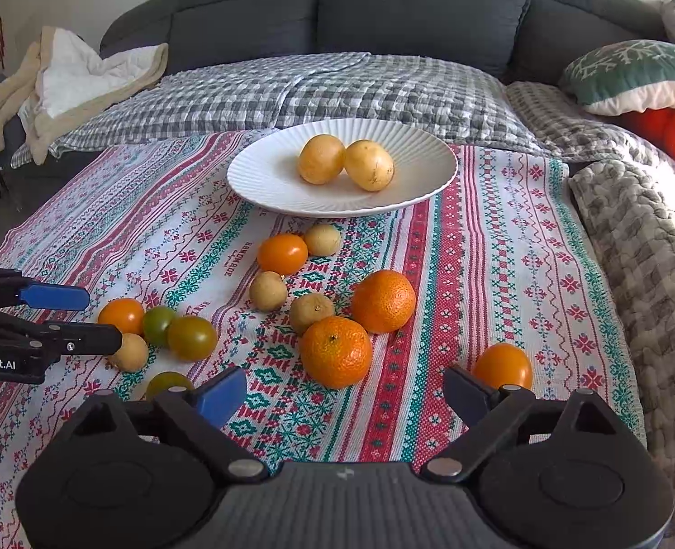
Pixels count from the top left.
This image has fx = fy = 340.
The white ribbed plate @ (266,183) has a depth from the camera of 0.301m.
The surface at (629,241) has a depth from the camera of 0.213m.
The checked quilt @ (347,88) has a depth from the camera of 0.441m.
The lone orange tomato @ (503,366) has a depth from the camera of 0.149m.
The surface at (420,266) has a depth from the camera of 0.238m.
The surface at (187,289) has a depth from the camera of 0.238m.
